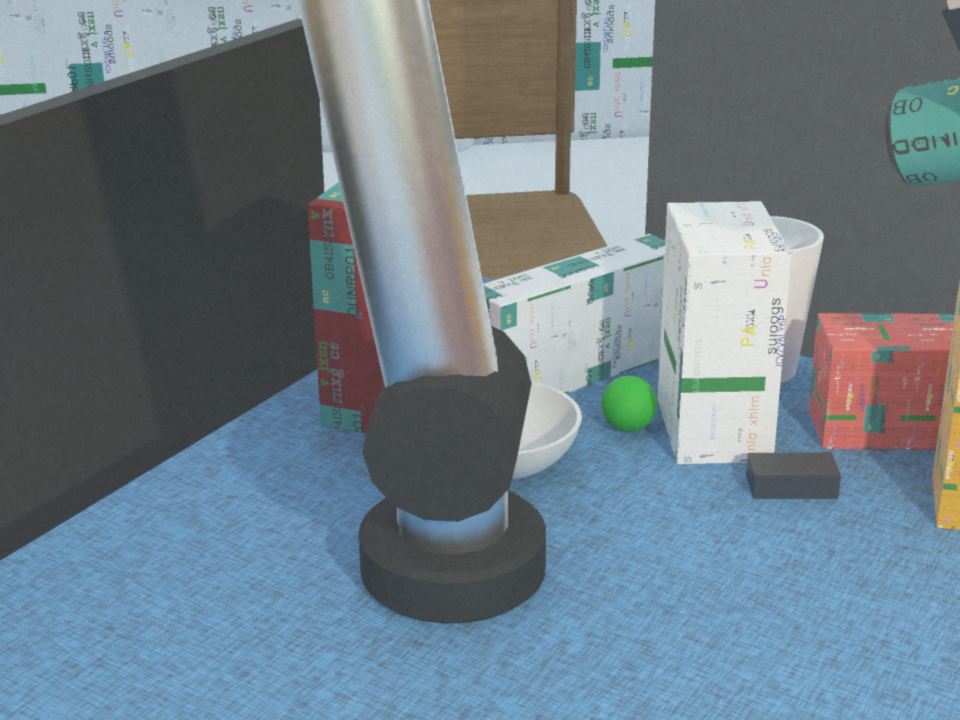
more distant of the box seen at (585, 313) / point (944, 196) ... point (944, 196)
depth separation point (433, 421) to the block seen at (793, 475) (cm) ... 16.6
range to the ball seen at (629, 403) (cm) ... 108.7
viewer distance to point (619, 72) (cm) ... 453.0
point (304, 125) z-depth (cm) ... 140.0
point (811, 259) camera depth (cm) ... 113.3
